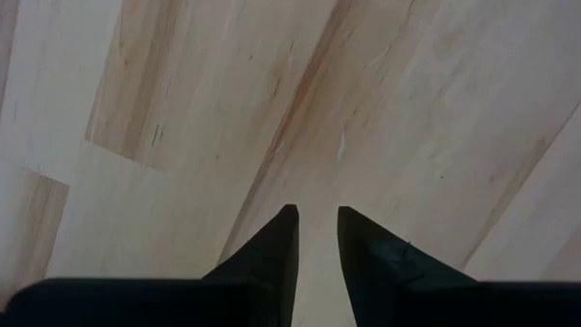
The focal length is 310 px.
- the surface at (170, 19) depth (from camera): 15.1 cm.
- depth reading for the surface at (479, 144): 16.6 cm.
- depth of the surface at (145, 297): 3.4 cm.
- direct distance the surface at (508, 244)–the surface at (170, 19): 22.4 cm.
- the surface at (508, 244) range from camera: 18.1 cm.
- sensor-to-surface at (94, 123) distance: 16.3 cm.
